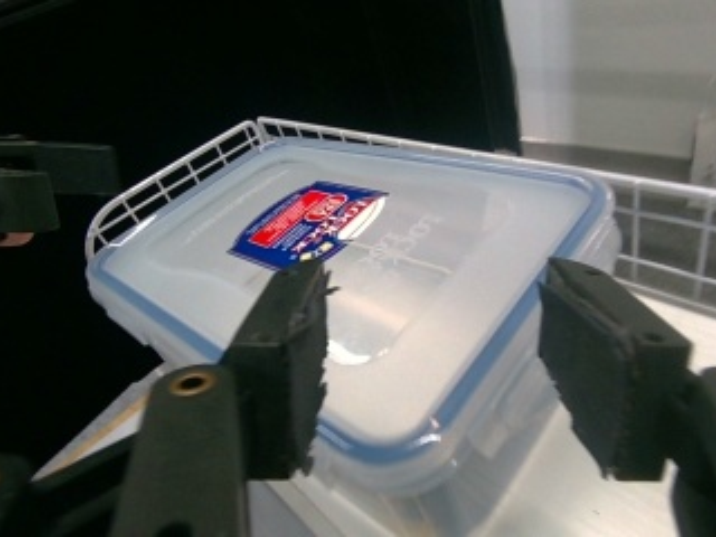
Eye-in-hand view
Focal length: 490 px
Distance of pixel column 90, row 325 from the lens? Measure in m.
1.197 m

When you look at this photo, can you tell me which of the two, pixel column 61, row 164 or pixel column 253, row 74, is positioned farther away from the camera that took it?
pixel column 253, row 74

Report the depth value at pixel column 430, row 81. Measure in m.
1.437 m

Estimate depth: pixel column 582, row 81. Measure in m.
1.590 m

